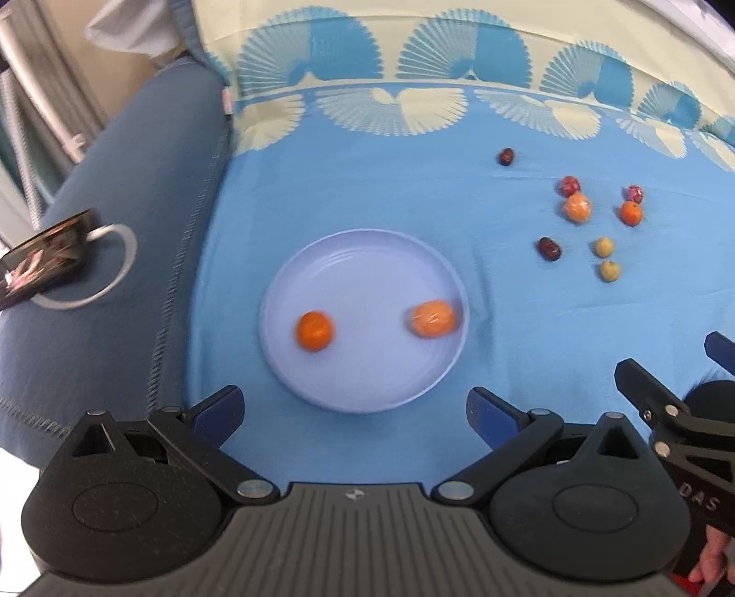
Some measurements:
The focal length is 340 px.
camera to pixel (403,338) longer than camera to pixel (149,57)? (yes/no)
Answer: no
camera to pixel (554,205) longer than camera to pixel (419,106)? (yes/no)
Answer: no
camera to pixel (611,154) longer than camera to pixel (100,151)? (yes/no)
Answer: yes
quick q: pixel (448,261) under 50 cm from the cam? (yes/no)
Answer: yes
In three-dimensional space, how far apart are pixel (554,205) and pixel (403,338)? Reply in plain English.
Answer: It's about 28.8 cm.
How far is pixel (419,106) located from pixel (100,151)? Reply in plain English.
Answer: Just about 51.1 cm.
